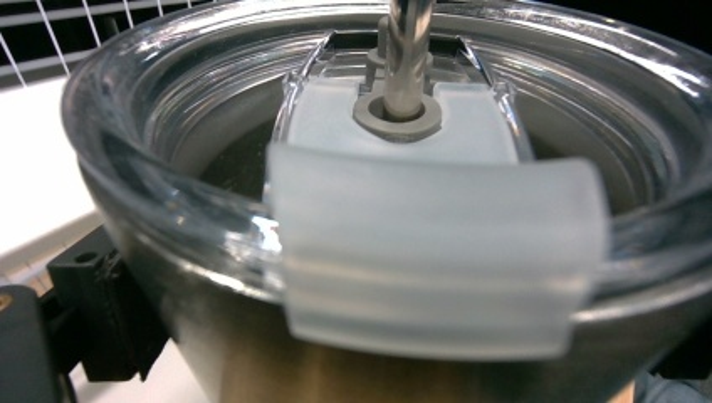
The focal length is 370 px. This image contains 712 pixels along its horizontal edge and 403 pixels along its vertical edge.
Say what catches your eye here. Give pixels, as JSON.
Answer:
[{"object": "clear lid", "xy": [437, 244]}]

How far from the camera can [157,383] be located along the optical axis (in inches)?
10.71
